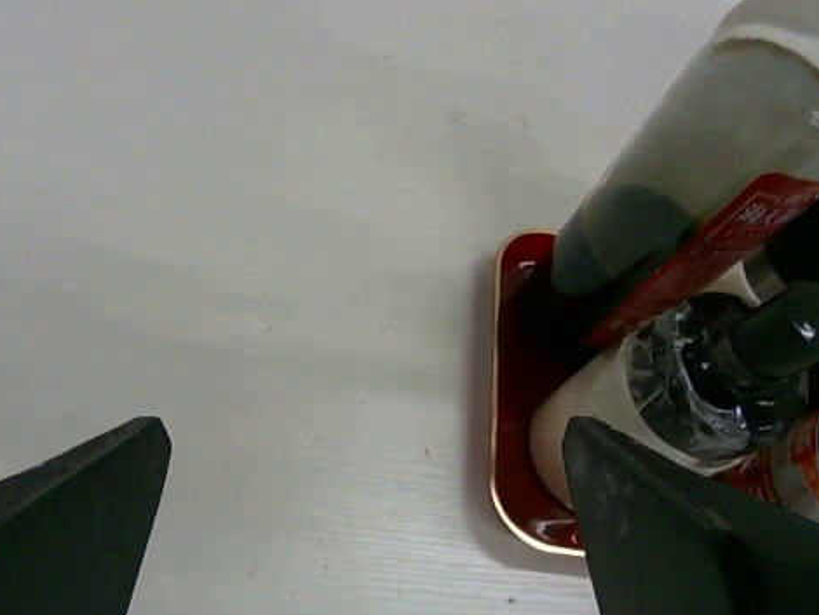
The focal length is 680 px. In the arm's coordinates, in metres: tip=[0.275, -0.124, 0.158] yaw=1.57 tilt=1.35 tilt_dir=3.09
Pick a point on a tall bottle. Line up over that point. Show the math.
Tall bottle: pixel (798, 91)
Where the gripper would land: (286, 557)
Offset right in the image ≈ 0.127 m
Offset up in the image ≈ 0.110 m
Image right, in the arm's axes = (cos(yaw), sin(yaw)) = (cos(1.57), sin(1.57)) = (0.001, 1.000)
Image up, in the arm's axes = (-sin(yaw), cos(yaw)) = (-1.000, 0.001)
Move = offset right × image right + offset up × image up = 0.127 × (0.001, 1.000) + 0.110 × (-1.000, 0.001) = (-0.110, 0.127) m
Goal = tip + move = (0.275, -0.124) + (-0.110, 0.127) = (0.165, 0.003) m
Length of the move = √((-0.110)² + 0.127²) = 0.168 m
Lined up before moving (within 0.02 m)? 0.168 ≥ 0.02, so no
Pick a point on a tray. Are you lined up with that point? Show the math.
Tray: pixel (527, 373)
Where the gripper would land: (286, 557)
Offset right in the image ≈ 0.111 m
Offset up in the image ≈ 0.091 m
Image right, in the arm's axes = (cos(yaw), sin(yaw)) = (cos(1.57), sin(1.57)) = (0.001, 1.000)
Image up, in the arm's axes = (-sin(yaw), cos(yaw)) = (-1.000, 0.001)
Move = offset right × image right + offset up × image up = 0.111 × (0.001, 1.000) + 0.091 × (-1.000, 0.001) = (-0.091, 0.111) m
Goal = tip + move = (0.275, -0.124) + (-0.091, 0.111) = (0.184, -0.013) m
Length of the move = √((-0.091)² + 0.111²) = 0.144 m
Lined up (within 0.02 m)? 0.144 ≥ 0.02, so no
